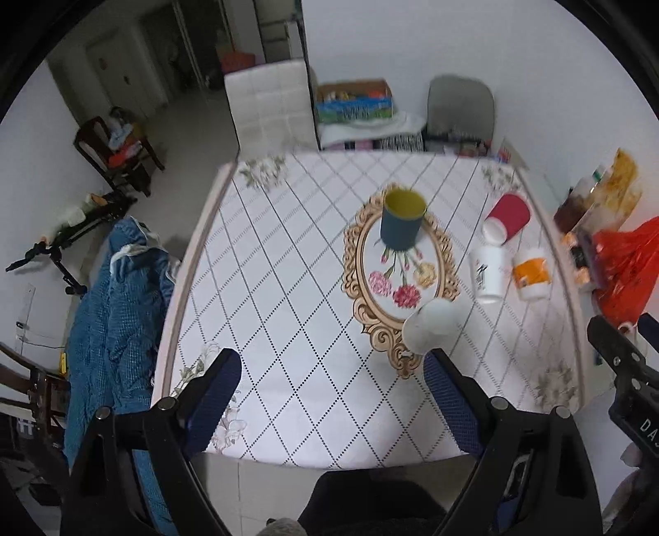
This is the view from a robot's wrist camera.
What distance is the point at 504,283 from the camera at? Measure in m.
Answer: 0.410
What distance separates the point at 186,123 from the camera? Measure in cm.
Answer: 231.5
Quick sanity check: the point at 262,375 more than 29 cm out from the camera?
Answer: yes
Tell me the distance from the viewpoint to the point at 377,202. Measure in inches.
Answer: 20.3
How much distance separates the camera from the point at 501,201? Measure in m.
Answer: 0.428
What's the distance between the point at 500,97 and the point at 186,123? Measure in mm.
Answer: 3209
